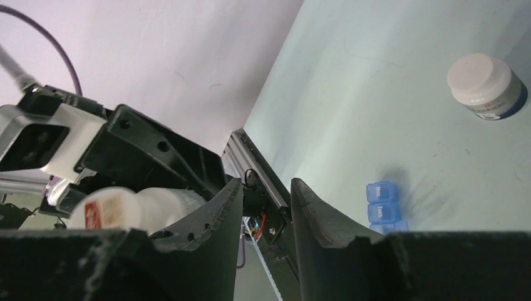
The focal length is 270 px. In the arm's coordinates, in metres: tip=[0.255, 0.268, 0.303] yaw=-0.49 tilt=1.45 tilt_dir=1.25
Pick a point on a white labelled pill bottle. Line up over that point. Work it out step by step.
White labelled pill bottle: at (146, 210)
Going straight down, the gripper lands at: (473, 236)
Error right in the picture ≈ -0.055 m
Error up in the picture ≈ -0.012 m (measured parallel to the ground, though from here the point appears above the landing spot)
Picture right, in the arm's axes = (cos(yaw), sin(yaw)) = (cos(-0.49), sin(-0.49)) = (0.882, -0.471)
Picture up, in the arm's axes = (-sin(yaw), cos(yaw)) = (0.471, 0.882)
Move = error right × picture right + error up × picture up = -0.055 × (0.882, -0.471) + (-0.012) × (0.471, 0.882) = (-0.054, 0.015) m
Target = tip + move = (0.255, 0.268) + (-0.054, 0.015) = (0.201, 0.283) m
Length of the move = √((-0.054)² + 0.015²) = 0.056 m
Lined up to begin with (within 0.02 m)? 0.056 ≥ 0.02, so no
